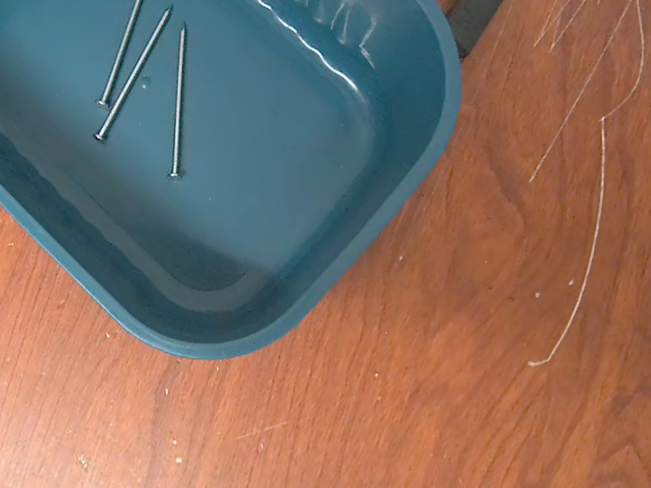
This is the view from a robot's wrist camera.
Tell me the distance from the camera to the surface at (182, 364). A rough figure will do. Say it as you would aloud. -> twenty-five centimetres
So how far away from us is the desktop at (525, 451) in this picture? A rough figure will do. Say it as you would aloud. -> twenty-eight centimetres
Find the depth of the teal storage box at (424, 108). A rough figure will do. Say it as you would aloud. -> twenty-three centimetres
For this image, determine the depth of the surface at (387, 363). A rough figure will do. Say it as you would aloud. -> twenty-seven centimetres
Tell me how far into the scene the surface at (530, 373) sits, measured from the camera. A rough figure will do. Say it as you would aloud. -> twenty-eight centimetres
Guess how far the surface at (232, 396) is from the lens. A rough figure will do. Say it as you would aloud. -> twenty-five centimetres
